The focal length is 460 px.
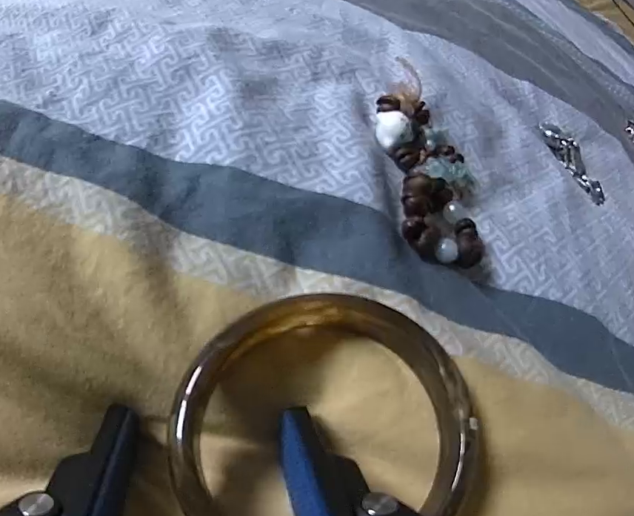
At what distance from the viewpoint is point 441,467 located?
101 mm

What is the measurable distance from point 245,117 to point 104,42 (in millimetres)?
74

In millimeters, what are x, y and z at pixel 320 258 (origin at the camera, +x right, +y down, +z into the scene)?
(1, 0, 126)

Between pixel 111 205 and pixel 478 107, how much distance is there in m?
0.18

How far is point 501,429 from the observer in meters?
0.11

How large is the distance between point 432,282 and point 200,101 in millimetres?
97

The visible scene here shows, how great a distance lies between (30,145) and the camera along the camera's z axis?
0.386 ft

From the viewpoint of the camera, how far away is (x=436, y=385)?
0.11 m

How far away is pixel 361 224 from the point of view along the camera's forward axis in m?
0.14

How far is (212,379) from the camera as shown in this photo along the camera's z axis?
0.09m

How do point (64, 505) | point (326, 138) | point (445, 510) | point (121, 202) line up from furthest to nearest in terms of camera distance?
1. point (326, 138)
2. point (121, 202)
3. point (445, 510)
4. point (64, 505)

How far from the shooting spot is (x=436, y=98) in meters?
0.20

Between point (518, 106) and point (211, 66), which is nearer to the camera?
point (211, 66)

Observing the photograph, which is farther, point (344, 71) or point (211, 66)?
point (344, 71)

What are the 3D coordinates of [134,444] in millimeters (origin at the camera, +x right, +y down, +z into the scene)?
(-37, 39, 84)

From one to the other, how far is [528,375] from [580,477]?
0.123 feet

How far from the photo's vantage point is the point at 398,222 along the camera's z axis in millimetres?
144

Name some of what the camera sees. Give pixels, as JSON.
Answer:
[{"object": "amber bangle", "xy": [400, 342]}]
